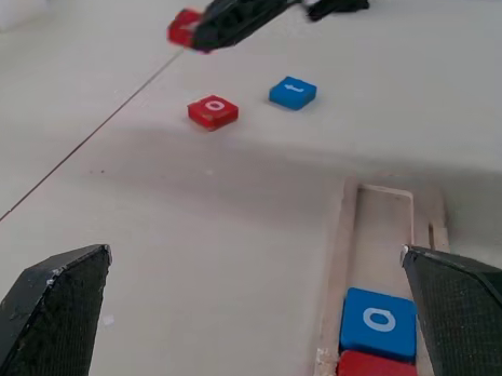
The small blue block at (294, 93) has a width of 0.03 m.
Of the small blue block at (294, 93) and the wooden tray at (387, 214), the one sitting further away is the small blue block.
